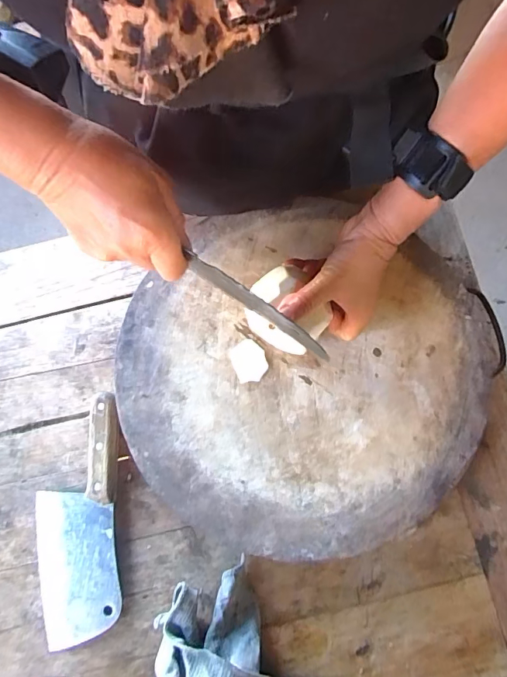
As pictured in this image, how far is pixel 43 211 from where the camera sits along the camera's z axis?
124.0 cm

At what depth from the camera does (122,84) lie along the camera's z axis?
176mm

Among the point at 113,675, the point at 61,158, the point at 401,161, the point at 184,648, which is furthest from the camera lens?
the point at 113,675

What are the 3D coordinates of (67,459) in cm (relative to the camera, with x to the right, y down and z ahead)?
(-19.0, 12.3, 44.6)

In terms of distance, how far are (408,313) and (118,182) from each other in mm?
295

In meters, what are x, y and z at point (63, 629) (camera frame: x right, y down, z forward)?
(-0.180, 0.274, 0.413)

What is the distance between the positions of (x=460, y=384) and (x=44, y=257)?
1.505ft

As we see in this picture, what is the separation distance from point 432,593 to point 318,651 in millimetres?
121

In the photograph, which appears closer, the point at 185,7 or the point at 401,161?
the point at 185,7

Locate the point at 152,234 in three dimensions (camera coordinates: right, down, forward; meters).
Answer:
(-0.061, -0.062, 0.262)

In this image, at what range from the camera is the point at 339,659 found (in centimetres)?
40.6

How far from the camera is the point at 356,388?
41.9 centimetres

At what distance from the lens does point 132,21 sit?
0.529 ft

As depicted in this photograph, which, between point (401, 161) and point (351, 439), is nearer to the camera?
point (401, 161)

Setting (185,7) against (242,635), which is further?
(242,635)

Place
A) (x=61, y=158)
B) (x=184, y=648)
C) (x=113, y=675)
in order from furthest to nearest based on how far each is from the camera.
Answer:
(x=113, y=675) > (x=184, y=648) > (x=61, y=158)

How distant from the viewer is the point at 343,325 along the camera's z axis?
1.301 feet

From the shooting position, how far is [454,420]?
1.322ft

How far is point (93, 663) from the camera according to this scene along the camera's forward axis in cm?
40.8

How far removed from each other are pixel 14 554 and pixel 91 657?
0.399 feet

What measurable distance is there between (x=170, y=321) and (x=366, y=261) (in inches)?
7.59

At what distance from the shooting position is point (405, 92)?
12.55 inches

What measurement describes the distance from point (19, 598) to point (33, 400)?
0.620 ft
